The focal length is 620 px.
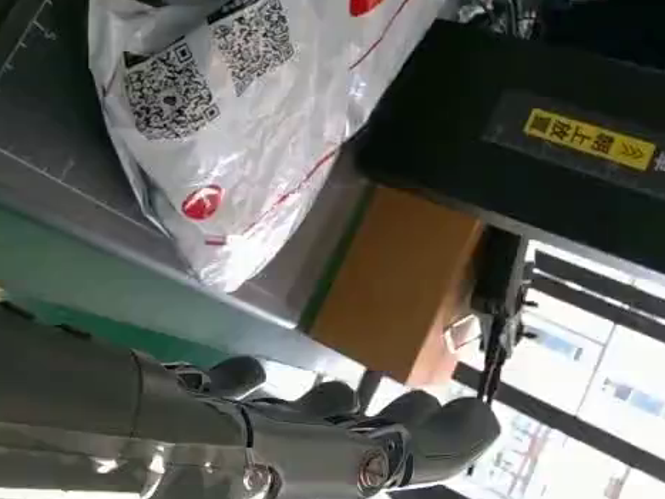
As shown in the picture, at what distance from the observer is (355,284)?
0.66 m

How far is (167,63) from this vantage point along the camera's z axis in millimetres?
233

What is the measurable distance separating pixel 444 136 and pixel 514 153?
0.191 ft

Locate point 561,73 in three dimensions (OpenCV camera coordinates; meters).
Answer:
(0.182, -0.140, 0.484)

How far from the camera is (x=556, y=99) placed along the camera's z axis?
0.48 m

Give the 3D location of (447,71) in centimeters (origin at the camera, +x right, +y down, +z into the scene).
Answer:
(9.8, -15.0, 51.8)

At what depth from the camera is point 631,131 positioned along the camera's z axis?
1.485ft

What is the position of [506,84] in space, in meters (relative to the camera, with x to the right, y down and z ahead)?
(0.141, -0.134, 0.497)

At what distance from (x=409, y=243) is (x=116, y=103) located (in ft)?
1.44

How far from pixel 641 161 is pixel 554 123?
7.0cm

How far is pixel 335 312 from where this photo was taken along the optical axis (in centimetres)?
66.3

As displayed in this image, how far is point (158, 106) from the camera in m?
0.24

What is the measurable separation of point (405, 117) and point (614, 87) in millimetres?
164

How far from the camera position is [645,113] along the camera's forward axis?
452 mm

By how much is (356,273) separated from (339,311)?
0.148 ft

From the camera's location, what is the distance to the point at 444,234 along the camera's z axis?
62.4cm

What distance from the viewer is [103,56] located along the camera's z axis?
0.737 feet
